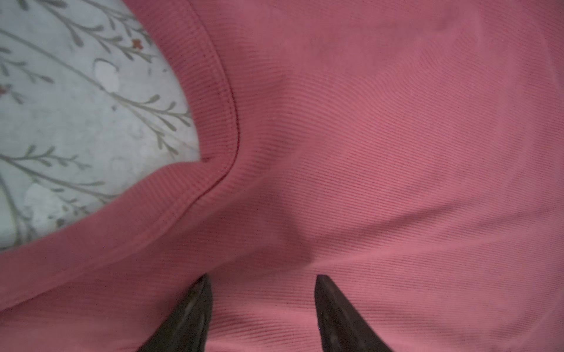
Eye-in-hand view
Is distance camera to point 419,130 smaller than 70 mm? (Y/N)
Answer:
N.
How far are point 354,321 and point 475,288 from each other? [mm] Roughly is fine.
Answer:
117 mm.
Can you tell if point 256,271 is more than 50 mm away from the camera? (Y/N)
Answer:
Y.
Would point 354,321 be farther from the viewpoint than point 468,75? (Y/N)
Answer:
N.
